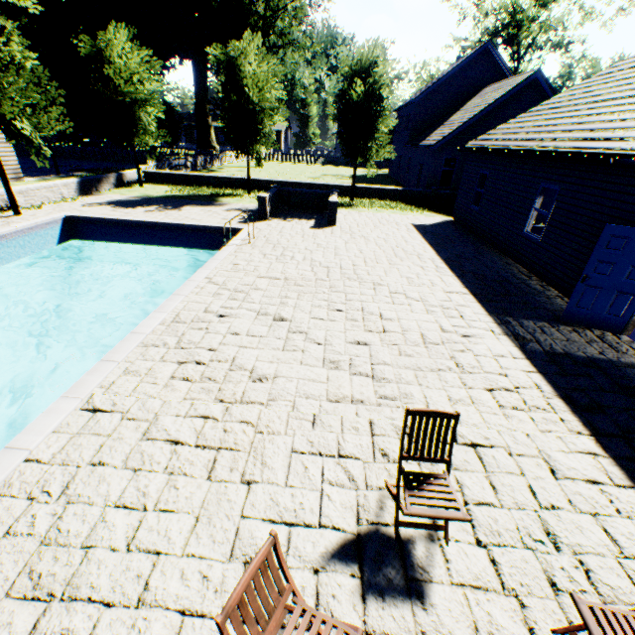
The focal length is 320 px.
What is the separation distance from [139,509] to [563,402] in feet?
19.4

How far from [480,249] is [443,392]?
932 centimetres

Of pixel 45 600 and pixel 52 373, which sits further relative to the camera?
pixel 52 373

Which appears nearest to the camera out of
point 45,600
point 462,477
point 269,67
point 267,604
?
point 267,604

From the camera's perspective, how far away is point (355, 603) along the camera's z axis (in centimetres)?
263

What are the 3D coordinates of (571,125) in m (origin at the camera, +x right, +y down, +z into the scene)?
(7.76, -5.85, 9.68)

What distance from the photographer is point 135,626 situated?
244 centimetres

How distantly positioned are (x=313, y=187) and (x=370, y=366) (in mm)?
18844

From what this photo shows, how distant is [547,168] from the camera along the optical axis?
32.1 feet

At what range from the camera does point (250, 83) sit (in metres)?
15.9

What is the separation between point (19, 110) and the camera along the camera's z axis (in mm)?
11016

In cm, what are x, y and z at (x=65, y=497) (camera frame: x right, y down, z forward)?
(-257, 184, 324)

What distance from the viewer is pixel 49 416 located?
4.05m

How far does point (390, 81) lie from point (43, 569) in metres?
20.9

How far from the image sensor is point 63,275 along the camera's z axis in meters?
13.3

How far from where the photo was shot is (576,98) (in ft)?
36.7

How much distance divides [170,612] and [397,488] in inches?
85.3

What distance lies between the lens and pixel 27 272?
11648 mm

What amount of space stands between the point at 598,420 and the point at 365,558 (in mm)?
4110

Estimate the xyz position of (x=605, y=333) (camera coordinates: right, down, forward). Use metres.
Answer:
(6.31, 0.36, 6.95)

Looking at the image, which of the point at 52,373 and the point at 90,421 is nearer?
the point at 90,421

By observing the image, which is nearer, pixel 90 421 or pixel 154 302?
pixel 90 421

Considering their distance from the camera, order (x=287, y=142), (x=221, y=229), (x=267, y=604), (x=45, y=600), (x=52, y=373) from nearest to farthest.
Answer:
1. (x=267, y=604)
2. (x=45, y=600)
3. (x=52, y=373)
4. (x=221, y=229)
5. (x=287, y=142)
